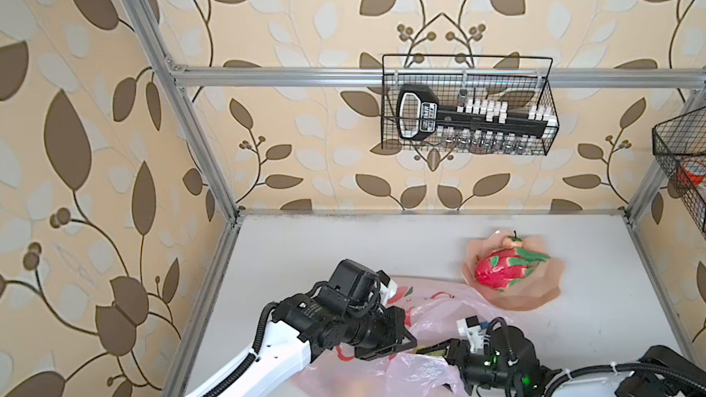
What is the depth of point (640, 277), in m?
1.084
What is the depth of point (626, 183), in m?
1.178
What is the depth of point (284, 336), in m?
0.524
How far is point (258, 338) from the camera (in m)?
0.504
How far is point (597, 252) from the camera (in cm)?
114.1
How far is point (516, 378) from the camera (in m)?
0.696
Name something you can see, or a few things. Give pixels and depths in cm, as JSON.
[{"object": "black socket set holder", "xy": [421, 114], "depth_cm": 85.6}]
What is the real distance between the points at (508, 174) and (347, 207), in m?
0.476
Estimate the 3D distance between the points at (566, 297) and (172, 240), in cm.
96.2
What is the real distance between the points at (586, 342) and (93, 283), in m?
1.002
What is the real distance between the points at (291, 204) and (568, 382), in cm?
91.5
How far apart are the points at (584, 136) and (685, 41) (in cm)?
27.2
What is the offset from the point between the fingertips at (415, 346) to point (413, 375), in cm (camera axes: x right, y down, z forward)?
-0.5, 3.6, -5.4
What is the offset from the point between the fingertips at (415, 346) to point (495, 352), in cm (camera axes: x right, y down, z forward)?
13.1, -0.5, -6.4
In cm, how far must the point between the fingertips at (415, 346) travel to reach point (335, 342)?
21.3
